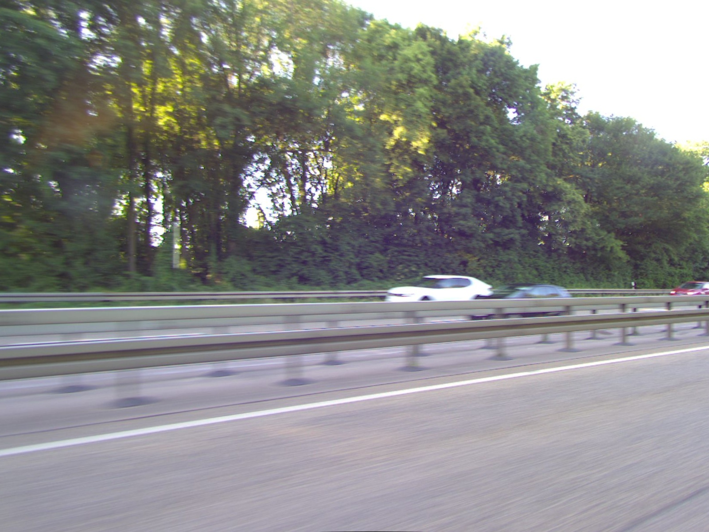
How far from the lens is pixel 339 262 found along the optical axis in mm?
26667

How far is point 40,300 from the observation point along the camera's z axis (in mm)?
16929

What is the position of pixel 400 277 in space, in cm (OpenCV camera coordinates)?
(286, 68, 2684)

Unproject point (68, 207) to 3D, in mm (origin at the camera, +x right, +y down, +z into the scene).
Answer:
(-12179, -2406, 19237)

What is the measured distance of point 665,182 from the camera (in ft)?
109

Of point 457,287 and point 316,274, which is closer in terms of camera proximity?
point 457,287

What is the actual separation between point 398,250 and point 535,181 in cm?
1089

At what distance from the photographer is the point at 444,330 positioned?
23.0ft

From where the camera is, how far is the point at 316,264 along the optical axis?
87.6ft

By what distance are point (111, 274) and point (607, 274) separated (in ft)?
121

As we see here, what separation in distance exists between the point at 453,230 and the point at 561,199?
9207 mm

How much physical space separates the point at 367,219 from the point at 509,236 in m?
10.6

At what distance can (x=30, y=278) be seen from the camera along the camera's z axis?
64.6ft

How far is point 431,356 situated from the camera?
841cm

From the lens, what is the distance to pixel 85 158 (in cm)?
1923

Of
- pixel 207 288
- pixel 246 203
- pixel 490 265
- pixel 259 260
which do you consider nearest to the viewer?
pixel 207 288

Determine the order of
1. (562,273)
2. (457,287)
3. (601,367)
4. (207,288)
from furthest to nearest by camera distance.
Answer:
1. (562,273)
2. (207,288)
3. (457,287)
4. (601,367)

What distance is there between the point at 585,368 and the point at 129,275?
75.8 ft

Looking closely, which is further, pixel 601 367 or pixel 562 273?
pixel 562 273

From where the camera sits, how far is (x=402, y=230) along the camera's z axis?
92.3 feet

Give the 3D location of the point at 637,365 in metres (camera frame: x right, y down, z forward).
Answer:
(4.57, 1.53, 6.81)

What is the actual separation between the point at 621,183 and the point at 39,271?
3835cm

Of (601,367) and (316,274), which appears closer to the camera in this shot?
(601,367)
